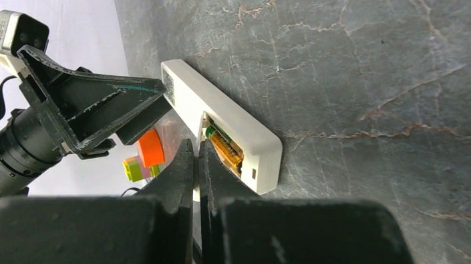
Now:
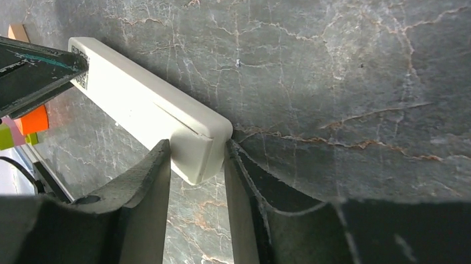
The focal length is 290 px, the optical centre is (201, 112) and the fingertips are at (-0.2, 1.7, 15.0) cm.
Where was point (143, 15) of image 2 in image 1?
[208, 47]
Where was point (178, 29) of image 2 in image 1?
[232, 51]
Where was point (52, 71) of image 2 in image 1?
[139, 95]
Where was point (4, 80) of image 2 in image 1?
[107, 107]
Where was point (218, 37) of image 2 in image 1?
[260, 49]
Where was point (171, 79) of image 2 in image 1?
[234, 97]
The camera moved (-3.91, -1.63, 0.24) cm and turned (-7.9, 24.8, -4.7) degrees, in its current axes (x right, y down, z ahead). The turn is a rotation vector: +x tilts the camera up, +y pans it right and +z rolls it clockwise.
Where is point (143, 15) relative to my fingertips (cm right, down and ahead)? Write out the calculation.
Same point in image 1: (208, 47)
Lens distortion: small
Without the rotation = (208, 47) rotated by (7.9, -24.8, 4.7) degrees = (81, -10)
Parallax in x = 81 − 143 = -62 px
Pixels from centre = 81 − 201 = -120 px
Depth = (focal length × move right − pixels from centre × move ahead) ÷ parallax = (290 × (-3.91) − (-120) × 0.24) ÷ (-62) = (-1133.9 − (-28.8)) ÷ (-62) = -1105.1 ÷ (-62) = 17.8 cm
Right of the camera = (x − centre x) × depth ÷ focal length = (143 − 201) × 17.8 ÷ 290 = -3.6 cm
Down from the camera = (y − centre y) × depth ÷ focal length = (15 − 112) × 17.8 ÷ 290 = -6.0 cm
Offset = (right, down, depth) − fingertips = (-3.6, -6.0, 17.8) − (-0.2, 1.7, 15.0) = (-3.4, -7.7, 2.8) cm
Between the fingers? no
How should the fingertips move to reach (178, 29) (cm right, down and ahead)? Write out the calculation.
Same point in image 1: (232, 51)
Lens distortion: small
Without the rotation = (232, 51) rotated by (7.9, -24.8, 4.7) degrees = (109, 1)
Parallax in x = 109 − 178 = -69 px
Pixels from centre = 109 − 201 = -92 px
Depth = (focal length × move right − pixels from centre × move ahead) ÷ parallax = (290 × (-3.91) − (-92) × 0.24) ÷ (-69) = (-1133.9 − (-22.08)) ÷ (-69) = -1111.82 ÷ (-69) = 16.1 cm
Right of the camera = (x − centre x) × depth ÷ focal length = (178 − 201) × 16.1 ÷ 290 = -1.3 cm
Down from the camera = (y − centre y) × depth ÷ focal length = (29 − 112) × 16.1 ÷ 290 = -4.6 cm
Offset = (right, down, depth) − fingertips = (-1.3, -4.6, 16.1) − (-0.2, 1.7, 15.0) = (-1.1, -6.3, 1.1) cm
Between the fingers? no
